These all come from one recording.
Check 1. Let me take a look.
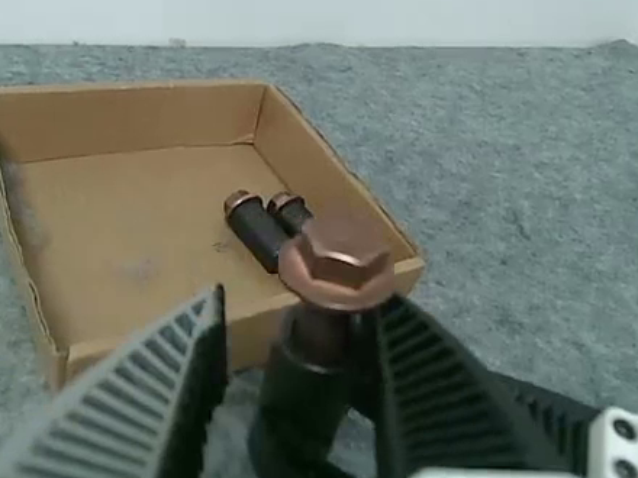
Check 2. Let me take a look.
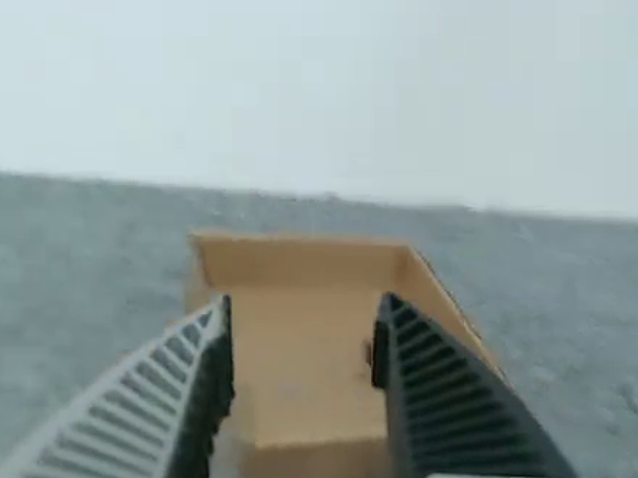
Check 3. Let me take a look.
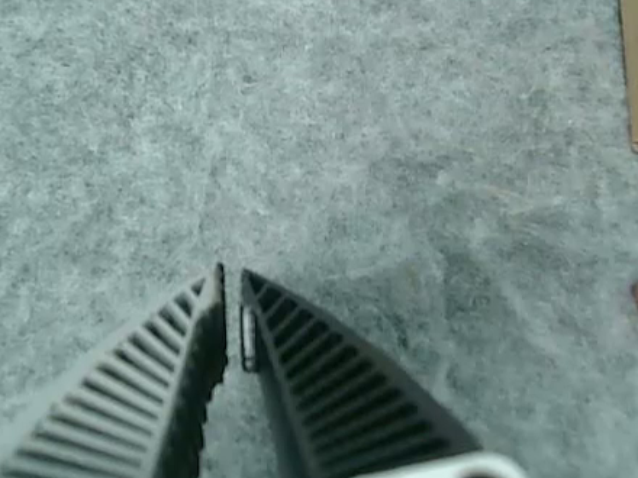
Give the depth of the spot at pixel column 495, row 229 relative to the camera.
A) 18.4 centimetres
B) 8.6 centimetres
A
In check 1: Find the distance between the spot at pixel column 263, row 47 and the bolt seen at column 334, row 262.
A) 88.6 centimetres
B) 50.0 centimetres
B
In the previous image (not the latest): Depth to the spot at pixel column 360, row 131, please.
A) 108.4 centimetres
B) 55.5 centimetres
B
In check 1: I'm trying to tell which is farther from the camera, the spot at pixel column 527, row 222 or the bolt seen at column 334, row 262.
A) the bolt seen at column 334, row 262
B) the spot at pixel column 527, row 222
B
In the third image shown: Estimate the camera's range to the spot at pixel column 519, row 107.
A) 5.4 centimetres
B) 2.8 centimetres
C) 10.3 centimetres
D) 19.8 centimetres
D
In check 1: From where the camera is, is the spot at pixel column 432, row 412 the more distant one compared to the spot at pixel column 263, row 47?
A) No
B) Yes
A
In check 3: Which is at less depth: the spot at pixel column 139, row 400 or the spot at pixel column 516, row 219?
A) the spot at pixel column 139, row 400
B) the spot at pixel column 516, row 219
A
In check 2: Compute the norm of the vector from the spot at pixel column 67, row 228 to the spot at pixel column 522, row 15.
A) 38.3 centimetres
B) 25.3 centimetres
A
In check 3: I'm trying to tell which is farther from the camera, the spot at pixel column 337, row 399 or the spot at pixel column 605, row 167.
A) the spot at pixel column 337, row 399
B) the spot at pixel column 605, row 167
B
